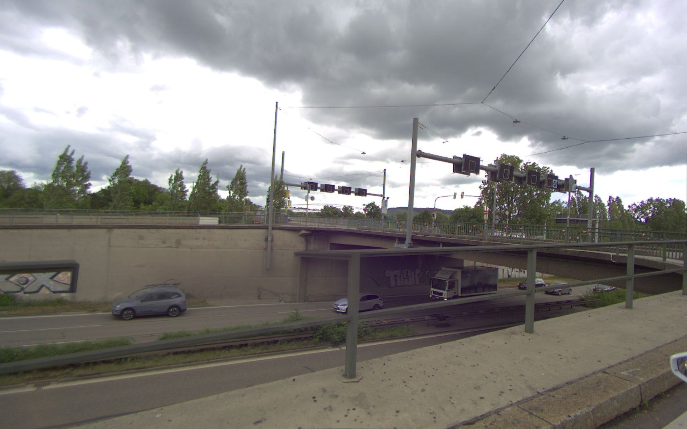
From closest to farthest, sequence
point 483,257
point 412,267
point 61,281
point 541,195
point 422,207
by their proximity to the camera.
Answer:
point 483,257 < point 61,281 < point 412,267 < point 422,207 < point 541,195

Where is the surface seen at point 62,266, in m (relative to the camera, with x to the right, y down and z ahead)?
(-21.45, 3.57, 26.63)

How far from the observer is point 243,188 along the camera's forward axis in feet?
148

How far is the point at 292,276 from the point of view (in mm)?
35882

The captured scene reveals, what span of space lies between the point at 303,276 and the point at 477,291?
18.7 metres

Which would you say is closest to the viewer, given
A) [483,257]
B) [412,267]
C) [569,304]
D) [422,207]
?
[483,257]

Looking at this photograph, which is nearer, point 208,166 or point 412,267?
point 412,267

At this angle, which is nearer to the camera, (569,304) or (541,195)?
(569,304)

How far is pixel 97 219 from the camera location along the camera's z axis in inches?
1297

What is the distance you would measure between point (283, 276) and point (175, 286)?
9810mm

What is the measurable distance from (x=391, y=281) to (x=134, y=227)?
27303mm

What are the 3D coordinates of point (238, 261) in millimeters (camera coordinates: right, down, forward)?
(-10137, 3996, 33159)

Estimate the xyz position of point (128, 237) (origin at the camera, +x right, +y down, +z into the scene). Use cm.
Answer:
(-1775, 156, 2873)

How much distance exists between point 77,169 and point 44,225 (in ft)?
59.3

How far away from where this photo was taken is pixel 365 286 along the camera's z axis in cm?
4035

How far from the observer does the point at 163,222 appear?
2986 centimetres

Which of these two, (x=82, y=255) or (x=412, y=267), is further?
(x=412, y=267)

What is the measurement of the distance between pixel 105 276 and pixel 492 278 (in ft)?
120

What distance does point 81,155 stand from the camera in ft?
138

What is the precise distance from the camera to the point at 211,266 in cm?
3194

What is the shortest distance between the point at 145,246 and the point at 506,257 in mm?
27410

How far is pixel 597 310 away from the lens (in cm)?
3361

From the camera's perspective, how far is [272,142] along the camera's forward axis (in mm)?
34123
